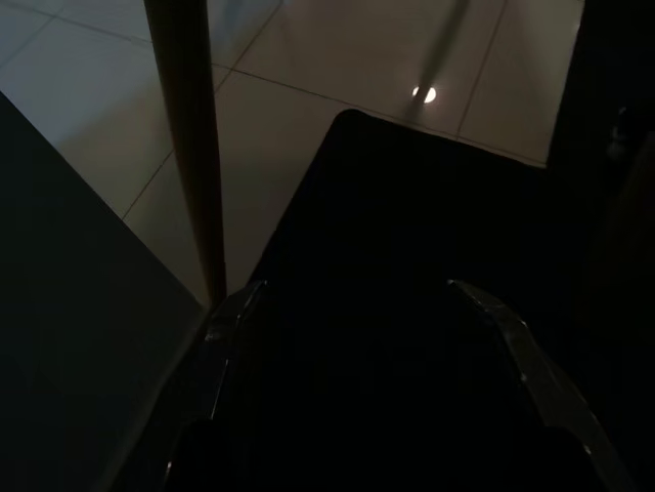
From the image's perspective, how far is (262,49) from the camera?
104.6 cm

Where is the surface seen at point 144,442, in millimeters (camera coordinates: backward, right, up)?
(-63, -29, -30)

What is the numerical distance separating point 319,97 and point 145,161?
0.42m

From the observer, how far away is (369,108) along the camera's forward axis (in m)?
0.95

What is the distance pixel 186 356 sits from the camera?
81mm

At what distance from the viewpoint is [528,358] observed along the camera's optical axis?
7.6cm

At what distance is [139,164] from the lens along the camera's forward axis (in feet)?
2.97

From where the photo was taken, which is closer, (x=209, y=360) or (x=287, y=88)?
(x=209, y=360)

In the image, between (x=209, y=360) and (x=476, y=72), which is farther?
(x=476, y=72)

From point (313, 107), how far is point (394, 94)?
0.19 m

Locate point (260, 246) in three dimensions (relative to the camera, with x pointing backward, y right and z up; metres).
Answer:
(-0.810, -0.134, 0.003)

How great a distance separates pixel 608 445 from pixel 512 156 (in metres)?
0.92

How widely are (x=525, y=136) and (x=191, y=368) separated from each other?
3.230ft

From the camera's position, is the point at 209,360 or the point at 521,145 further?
the point at 521,145

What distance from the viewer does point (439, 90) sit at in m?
0.97

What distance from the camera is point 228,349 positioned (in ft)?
0.26

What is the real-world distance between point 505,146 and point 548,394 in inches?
36.61

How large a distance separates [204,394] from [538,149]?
980 millimetres

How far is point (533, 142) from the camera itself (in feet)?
2.94

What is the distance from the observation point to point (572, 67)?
99.5 centimetres

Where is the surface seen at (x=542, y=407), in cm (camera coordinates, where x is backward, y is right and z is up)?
(-6.8, 3.6, -2.7)
